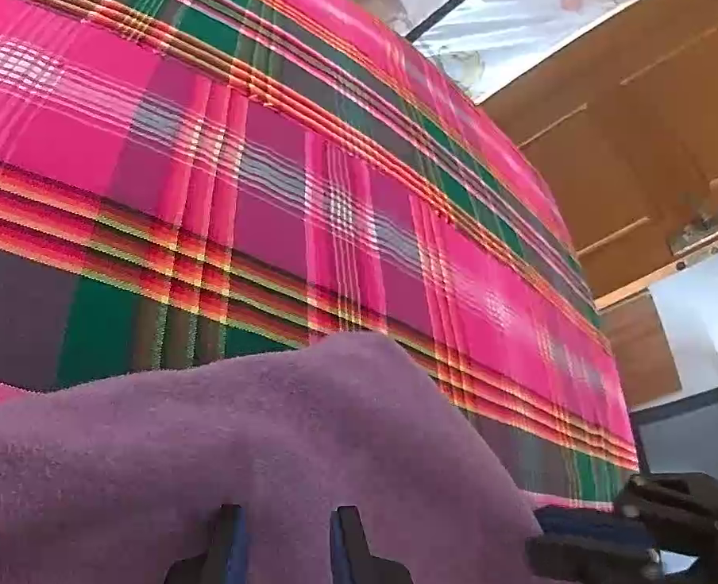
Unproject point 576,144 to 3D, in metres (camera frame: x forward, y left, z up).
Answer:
(1.319, -0.647, 0.462)

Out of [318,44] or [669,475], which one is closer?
[669,475]

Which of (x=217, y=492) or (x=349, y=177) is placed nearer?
(x=217, y=492)

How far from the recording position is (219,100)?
205 millimetres

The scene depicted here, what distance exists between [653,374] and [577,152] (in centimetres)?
64.7

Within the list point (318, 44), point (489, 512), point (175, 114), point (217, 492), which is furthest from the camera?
point (318, 44)

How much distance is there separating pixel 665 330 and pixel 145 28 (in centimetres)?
133.9

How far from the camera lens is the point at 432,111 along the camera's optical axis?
1.420ft

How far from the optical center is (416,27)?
154.7 centimetres

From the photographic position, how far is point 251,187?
19.2cm

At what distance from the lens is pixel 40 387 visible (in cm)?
9.9

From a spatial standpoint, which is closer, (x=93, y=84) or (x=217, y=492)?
(x=217, y=492)

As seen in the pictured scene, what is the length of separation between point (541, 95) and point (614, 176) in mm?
527

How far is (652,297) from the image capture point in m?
1.201

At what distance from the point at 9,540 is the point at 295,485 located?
2.85 inches

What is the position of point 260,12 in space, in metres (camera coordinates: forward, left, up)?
(0.291, 0.058, 0.194)

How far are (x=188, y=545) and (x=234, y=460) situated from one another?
0.077 feet

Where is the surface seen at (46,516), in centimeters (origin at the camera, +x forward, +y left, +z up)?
(7.2, 5.9, -4.1)

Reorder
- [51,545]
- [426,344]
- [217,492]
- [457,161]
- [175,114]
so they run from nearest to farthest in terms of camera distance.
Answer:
[51,545]
[217,492]
[175,114]
[426,344]
[457,161]

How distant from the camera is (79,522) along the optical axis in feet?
0.253

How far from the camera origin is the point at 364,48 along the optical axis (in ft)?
1.293

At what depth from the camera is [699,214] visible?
92.3cm

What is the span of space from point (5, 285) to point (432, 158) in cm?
31.0
